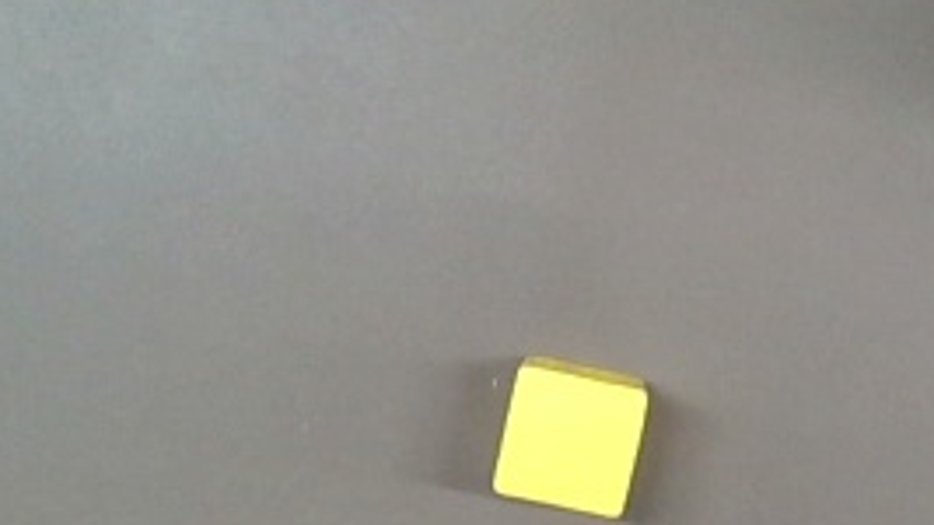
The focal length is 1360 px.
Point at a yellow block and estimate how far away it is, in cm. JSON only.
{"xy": [571, 442], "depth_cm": 51.3}
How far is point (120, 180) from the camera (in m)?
0.545
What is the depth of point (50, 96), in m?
0.541
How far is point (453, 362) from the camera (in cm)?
55.5
